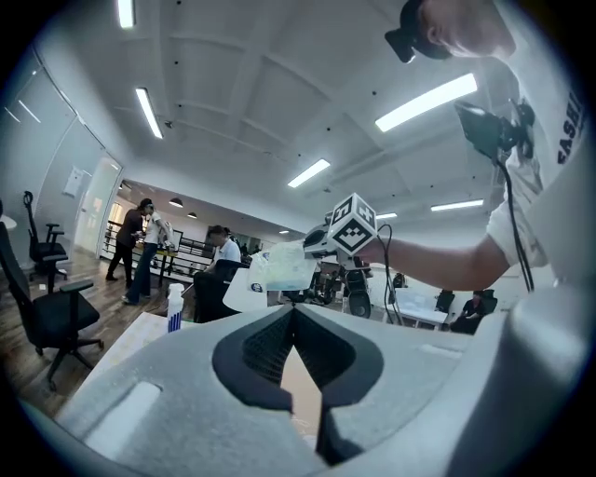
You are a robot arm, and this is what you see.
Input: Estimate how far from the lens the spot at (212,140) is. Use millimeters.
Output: About 2915 mm
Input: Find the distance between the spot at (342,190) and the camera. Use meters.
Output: About 3.970 m
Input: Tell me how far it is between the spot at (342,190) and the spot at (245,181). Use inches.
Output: About 110.5 in
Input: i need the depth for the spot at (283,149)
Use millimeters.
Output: About 3044 mm
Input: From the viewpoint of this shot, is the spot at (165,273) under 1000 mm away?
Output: No
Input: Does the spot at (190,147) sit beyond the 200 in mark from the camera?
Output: No
